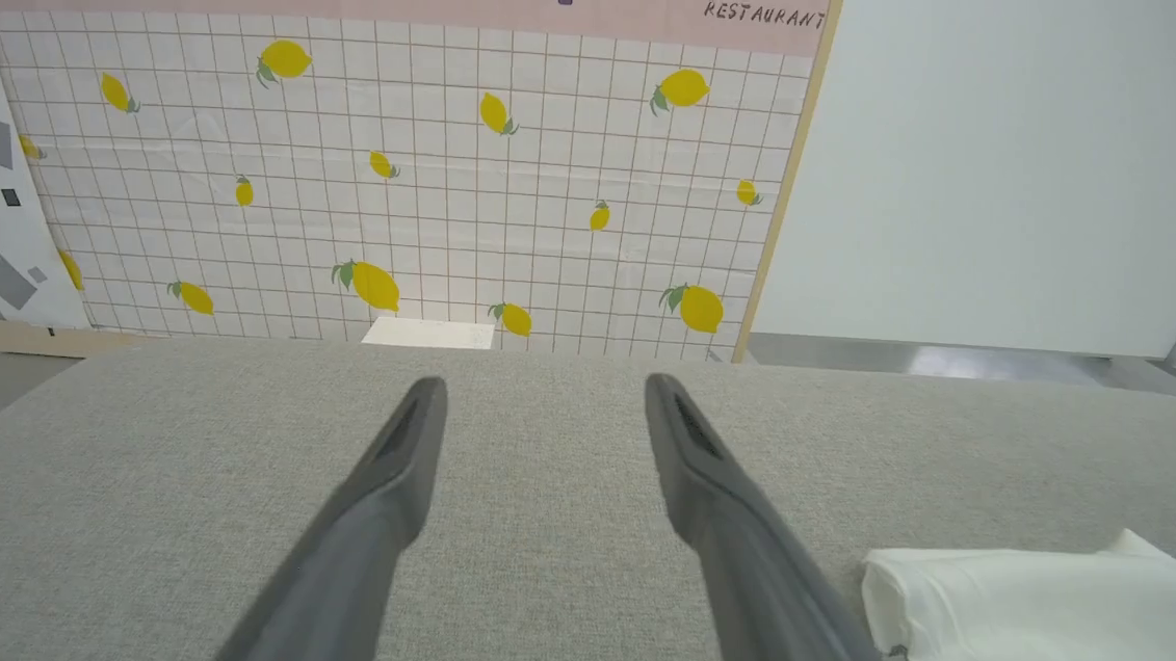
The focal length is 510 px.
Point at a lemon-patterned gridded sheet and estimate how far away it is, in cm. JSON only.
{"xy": [312, 175], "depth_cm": 84.1}
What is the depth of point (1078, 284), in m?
1.041
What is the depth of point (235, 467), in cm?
29.5
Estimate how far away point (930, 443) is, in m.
0.340
